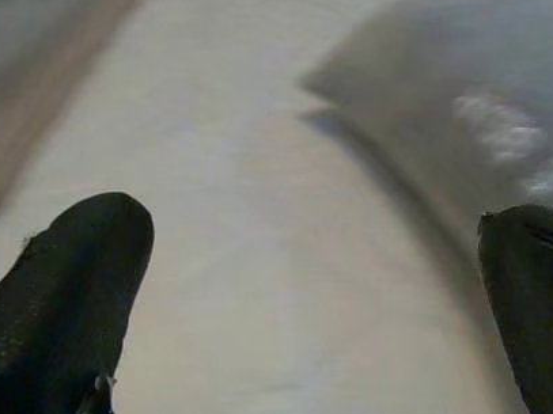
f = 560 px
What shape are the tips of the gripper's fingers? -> The fingertips are rounded.
Using depth, how far is the spot at (550, 76) from the spot at (80, 73)? Give it in centimeters. -> Around 56.5 cm
Tell me the distance from the camera to the spot at (281, 190). Give it in centimeters. -> Around 46.6 cm
depth of the spot at (550, 76)
Give it in centimeters. -> Around 29.6 cm
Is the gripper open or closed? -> The gripper is open, with its two fingers far apart.
I need to know: is the spot at (220, 158) over 100 cm from the camera? -> No
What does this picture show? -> Two dark gripper fingers are held over a pale, blurry surface, with a greyish object that has shiny white highlights at the upper right and a brownish strip at the upper left.
